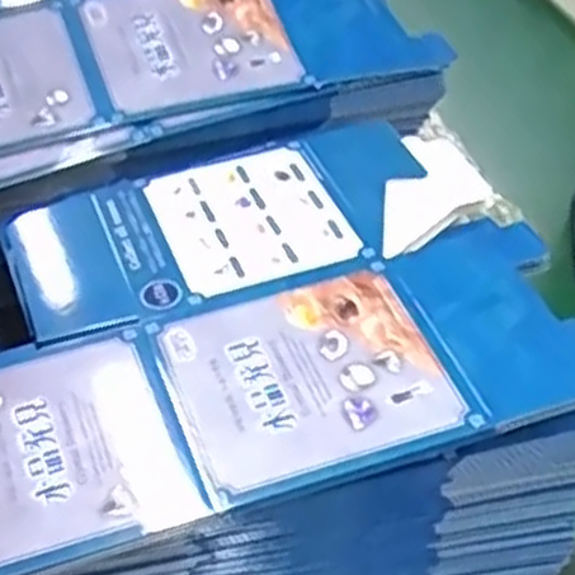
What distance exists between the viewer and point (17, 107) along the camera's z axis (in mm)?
394

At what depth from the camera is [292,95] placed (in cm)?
41.4

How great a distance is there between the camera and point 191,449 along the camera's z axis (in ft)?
0.96

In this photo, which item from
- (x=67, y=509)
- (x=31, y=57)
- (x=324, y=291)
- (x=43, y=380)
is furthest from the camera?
(x=31, y=57)

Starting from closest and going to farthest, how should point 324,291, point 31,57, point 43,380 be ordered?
point 43,380 → point 324,291 → point 31,57

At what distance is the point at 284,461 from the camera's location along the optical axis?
0.959 ft

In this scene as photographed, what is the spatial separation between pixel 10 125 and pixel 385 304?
6.72 inches

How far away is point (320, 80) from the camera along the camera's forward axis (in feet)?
1.38

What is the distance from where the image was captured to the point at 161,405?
303 mm

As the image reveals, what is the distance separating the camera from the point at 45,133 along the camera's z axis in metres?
0.39

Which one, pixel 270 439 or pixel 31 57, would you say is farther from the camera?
pixel 31 57

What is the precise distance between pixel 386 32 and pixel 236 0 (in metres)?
0.07

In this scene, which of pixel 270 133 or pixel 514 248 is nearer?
pixel 514 248

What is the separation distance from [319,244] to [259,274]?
26 mm

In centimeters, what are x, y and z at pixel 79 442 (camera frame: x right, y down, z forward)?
(-6.5, 4.8, 29.5)

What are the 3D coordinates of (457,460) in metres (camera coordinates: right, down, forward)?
(0.057, 0.058, 0.327)

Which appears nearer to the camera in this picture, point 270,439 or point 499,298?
point 270,439

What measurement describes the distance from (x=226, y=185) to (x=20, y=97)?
95mm

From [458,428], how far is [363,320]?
2.00 inches

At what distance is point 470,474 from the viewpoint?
0.34 metres

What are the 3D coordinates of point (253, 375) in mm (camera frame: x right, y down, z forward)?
(-11, 29, 314)

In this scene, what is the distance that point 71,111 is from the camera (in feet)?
1.29

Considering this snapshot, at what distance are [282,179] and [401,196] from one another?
0.05 meters
